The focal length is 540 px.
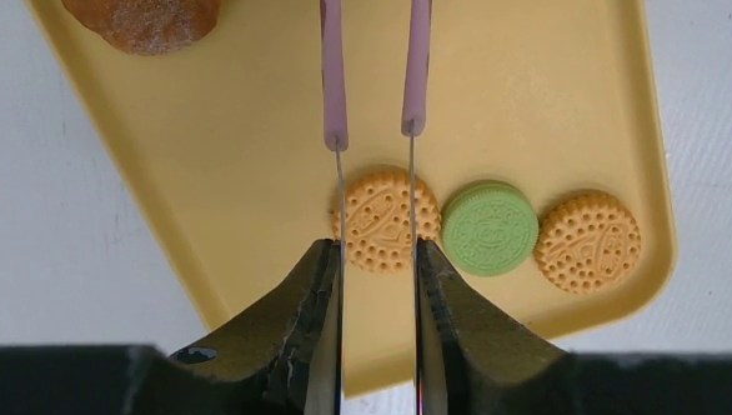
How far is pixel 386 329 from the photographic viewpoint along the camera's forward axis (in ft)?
0.91

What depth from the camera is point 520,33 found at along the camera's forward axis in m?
0.22

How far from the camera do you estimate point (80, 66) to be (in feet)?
0.73

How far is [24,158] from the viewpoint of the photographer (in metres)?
0.24

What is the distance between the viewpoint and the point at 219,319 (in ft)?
0.89

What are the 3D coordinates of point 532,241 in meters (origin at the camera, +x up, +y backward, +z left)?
(-0.016, -0.250, -0.077)

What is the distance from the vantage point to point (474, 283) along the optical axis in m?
0.27

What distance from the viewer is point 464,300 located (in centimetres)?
9.8

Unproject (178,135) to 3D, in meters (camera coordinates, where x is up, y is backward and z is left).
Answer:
(0.031, -0.237, 0.082)

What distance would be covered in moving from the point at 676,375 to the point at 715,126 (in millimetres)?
251

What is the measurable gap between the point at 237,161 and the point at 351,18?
8.0 cm

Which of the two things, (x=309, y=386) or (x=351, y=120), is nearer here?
(x=309, y=386)

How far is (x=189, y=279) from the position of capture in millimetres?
259

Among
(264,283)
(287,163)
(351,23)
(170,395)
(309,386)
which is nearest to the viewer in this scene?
(170,395)

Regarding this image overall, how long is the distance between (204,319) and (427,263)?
6.95 inches

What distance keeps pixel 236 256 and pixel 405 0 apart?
13.9 centimetres

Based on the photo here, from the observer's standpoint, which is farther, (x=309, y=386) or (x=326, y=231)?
(x=326, y=231)

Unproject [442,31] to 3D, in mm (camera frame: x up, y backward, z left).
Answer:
(72, -219, -32)

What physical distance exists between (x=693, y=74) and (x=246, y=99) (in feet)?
0.64

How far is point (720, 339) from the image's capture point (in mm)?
285

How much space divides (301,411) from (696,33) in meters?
0.23

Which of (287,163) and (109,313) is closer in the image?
(287,163)

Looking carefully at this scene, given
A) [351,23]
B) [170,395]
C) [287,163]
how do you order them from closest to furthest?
[170,395]
[351,23]
[287,163]
